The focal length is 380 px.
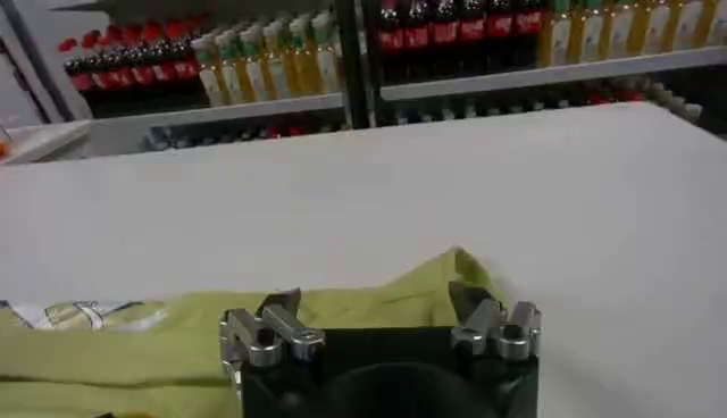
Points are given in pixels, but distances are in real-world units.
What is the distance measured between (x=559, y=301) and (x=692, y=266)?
114mm

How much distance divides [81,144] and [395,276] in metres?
1.019

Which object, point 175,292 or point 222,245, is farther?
point 222,245

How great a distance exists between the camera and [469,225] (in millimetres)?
375

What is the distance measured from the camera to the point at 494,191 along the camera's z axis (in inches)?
16.56

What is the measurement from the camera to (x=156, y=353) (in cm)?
28.1

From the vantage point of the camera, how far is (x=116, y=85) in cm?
116.6

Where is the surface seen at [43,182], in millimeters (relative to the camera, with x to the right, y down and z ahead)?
(-546, -57, 626)

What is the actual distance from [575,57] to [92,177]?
3.756 ft

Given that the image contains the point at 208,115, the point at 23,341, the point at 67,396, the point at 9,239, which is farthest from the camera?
the point at 208,115

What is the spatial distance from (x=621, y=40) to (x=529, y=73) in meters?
0.238

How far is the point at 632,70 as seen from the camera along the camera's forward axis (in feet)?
3.241

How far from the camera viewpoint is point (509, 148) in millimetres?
506

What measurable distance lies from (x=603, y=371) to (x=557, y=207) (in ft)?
0.621

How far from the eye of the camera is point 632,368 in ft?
0.750

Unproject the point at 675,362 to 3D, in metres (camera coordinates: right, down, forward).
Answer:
(0.189, 0.090, 0.229)

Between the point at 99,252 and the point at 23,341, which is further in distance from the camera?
the point at 99,252

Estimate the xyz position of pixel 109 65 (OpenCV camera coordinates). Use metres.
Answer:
(-0.787, -0.459, 1.134)

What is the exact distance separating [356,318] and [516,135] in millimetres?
382

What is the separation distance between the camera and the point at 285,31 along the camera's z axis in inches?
42.91

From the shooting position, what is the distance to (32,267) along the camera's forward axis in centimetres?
41.4

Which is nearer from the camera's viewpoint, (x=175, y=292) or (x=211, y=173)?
(x=175, y=292)

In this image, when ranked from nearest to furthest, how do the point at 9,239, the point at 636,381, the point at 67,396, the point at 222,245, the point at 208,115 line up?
the point at 636,381 → the point at 67,396 → the point at 222,245 → the point at 9,239 → the point at 208,115
